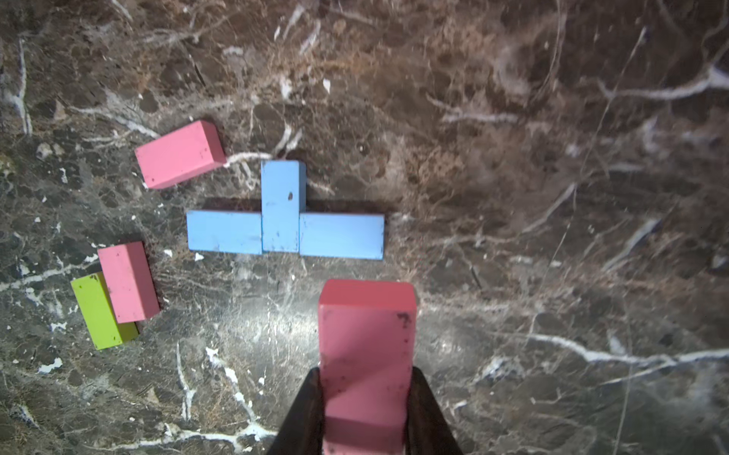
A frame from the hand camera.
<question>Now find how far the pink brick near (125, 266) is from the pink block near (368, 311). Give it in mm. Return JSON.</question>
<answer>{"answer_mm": 234}</answer>
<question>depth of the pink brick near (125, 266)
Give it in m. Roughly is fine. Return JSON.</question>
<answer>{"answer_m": 0.21}</answer>
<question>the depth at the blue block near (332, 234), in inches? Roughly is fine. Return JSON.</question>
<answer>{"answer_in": 7}</answer>
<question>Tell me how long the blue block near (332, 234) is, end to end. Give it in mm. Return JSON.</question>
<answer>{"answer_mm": 59}</answer>
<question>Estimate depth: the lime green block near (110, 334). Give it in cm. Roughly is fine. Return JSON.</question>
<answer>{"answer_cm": 22}</answer>
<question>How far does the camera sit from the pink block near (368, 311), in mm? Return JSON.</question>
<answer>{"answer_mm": 71}</answer>
